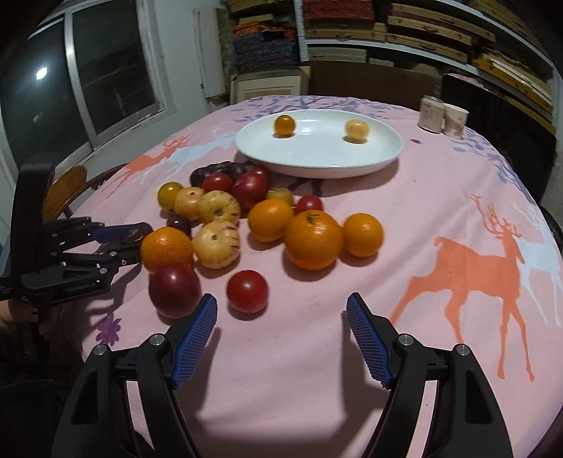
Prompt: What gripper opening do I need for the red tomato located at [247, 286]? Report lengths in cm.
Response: about 2.8 cm

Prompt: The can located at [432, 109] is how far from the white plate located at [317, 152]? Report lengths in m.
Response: about 0.361 m

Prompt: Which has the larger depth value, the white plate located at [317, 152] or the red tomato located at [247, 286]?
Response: the white plate

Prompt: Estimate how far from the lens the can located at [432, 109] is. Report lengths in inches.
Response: about 13.9 in

